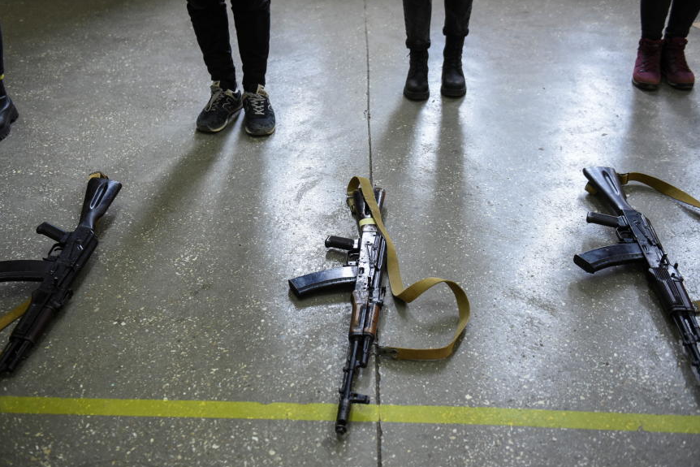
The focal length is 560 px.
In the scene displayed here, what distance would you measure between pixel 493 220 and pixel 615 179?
0.53 m

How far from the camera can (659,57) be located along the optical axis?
298cm

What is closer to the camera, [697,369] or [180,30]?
[697,369]

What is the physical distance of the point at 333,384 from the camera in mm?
1583

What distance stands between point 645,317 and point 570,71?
1851mm

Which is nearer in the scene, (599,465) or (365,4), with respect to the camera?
(599,465)

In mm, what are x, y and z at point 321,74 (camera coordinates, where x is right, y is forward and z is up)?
(-165, 3175, 908)

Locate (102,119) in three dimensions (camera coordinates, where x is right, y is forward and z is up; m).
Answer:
(-1.25, 2.78, 0.57)

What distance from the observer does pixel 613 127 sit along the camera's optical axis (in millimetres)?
2701

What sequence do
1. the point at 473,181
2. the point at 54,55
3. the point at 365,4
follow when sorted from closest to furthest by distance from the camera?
the point at 473,181 → the point at 54,55 → the point at 365,4

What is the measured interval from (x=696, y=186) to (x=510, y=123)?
840 mm

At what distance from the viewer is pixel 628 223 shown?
200 centimetres

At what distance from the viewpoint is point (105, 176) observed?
2.25 metres

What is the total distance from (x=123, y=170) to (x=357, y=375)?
58.6 inches

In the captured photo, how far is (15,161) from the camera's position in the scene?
8.12 ft

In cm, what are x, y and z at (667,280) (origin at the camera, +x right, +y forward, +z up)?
(100, 179, -15)

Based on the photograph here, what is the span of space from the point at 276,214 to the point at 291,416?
0.91 metres

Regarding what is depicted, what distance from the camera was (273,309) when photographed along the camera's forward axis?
181cm

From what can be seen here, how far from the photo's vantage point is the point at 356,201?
214 cm

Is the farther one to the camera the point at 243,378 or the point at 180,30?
the point at 180,30

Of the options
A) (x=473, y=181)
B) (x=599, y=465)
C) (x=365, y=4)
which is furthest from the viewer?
(x=365, y=4)

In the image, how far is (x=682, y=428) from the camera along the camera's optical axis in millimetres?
1485

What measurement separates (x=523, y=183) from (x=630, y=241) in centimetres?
52
